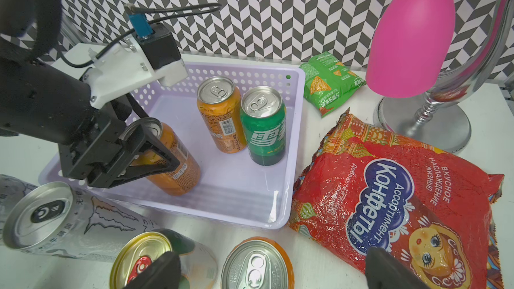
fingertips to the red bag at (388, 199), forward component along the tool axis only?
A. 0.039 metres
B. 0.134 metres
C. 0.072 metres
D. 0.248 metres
B. 0.134 metres
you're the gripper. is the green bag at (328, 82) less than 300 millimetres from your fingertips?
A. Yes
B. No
B. No
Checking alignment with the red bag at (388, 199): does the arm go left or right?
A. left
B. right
B. right
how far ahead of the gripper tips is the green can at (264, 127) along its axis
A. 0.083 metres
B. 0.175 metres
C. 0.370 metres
B. 0.175 metres
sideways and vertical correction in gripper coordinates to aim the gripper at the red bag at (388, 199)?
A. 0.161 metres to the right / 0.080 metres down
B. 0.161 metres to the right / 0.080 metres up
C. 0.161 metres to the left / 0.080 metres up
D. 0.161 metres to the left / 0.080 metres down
A. 0.161 metres to the right / 0.080 metres down
